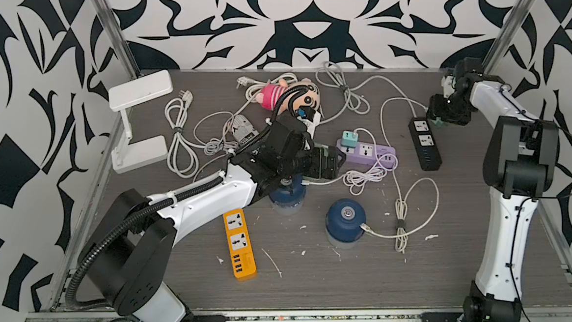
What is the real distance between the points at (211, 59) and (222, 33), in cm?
11.7
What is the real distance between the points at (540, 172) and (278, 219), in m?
0.56
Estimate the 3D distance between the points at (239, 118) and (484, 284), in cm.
69.5
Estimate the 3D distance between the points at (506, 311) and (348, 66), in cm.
79.6
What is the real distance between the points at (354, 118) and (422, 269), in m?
0.44
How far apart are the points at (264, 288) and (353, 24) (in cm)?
76.2
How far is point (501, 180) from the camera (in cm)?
63.4
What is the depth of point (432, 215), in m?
0.77
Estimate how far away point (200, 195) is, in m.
0.52
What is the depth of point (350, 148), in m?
1.00
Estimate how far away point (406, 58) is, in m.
1.24
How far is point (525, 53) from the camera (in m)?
1.07
